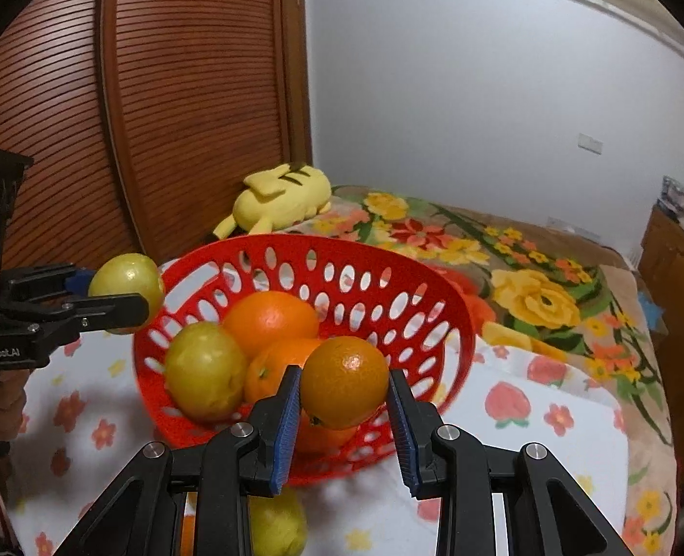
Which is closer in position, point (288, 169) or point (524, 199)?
point (288, 169)

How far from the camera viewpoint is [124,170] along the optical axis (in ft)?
1.97

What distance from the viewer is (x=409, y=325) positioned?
26.0 cm

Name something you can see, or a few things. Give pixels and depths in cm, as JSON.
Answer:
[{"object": "yellow fruit", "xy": [275, 532], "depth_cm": 11.8}, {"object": "yellow-green fruit", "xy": [205, 370], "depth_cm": 16.3}, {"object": "red perforated basket", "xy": [332, 252], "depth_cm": 30.0}, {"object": "wooden wall", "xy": [181, 120], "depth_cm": 71.4}]

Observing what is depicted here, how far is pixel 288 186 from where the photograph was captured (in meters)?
1.01

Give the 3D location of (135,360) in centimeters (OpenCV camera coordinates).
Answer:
(-14.1, 5.4, 16.3)

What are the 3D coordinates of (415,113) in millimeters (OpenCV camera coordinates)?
(480, -1092, 1719)

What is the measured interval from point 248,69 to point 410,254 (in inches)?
35.04

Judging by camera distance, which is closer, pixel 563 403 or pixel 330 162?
pixel 563 403

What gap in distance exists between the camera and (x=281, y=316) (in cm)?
23.2

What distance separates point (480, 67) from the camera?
1.34m

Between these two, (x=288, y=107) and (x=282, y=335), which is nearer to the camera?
(x=282, y=335)

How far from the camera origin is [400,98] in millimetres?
1705

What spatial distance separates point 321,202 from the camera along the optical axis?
3.687 ft

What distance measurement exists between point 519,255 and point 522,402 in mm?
887

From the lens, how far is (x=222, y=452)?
2.48 inches

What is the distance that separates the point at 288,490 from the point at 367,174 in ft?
7.24

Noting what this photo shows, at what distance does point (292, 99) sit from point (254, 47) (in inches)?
11.92
